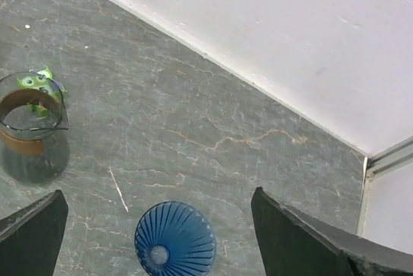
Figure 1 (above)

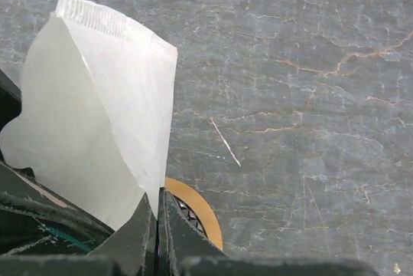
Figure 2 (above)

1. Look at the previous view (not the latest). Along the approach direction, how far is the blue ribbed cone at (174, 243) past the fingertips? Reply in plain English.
Along where the gripper points, the separation between its tips and the blue ribbed cone at (174, 243) is 103 millimeters.
